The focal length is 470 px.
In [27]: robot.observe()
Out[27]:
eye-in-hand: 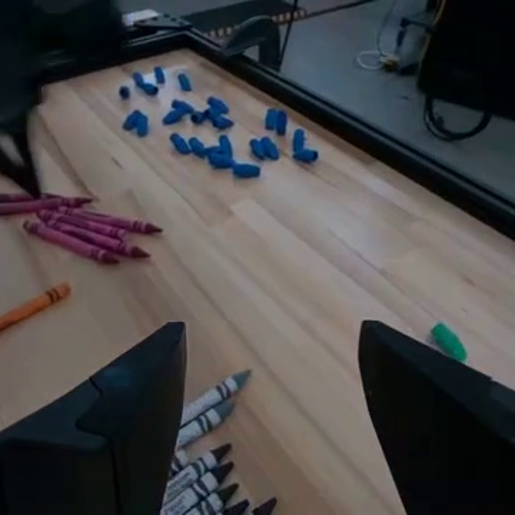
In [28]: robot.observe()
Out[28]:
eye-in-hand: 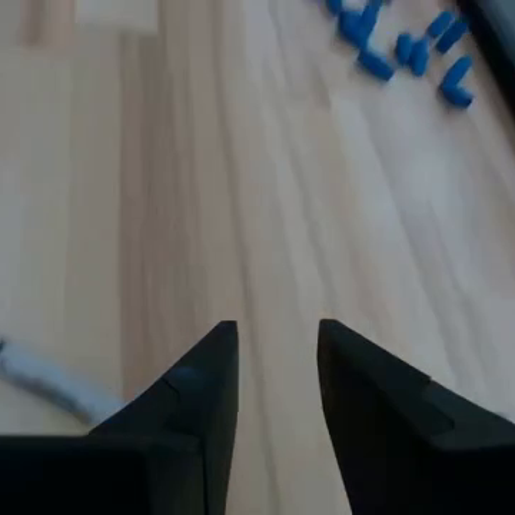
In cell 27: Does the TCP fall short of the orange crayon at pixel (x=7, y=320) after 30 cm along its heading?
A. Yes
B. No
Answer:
B. No
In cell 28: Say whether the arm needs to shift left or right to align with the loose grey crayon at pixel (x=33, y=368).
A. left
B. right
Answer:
A. left
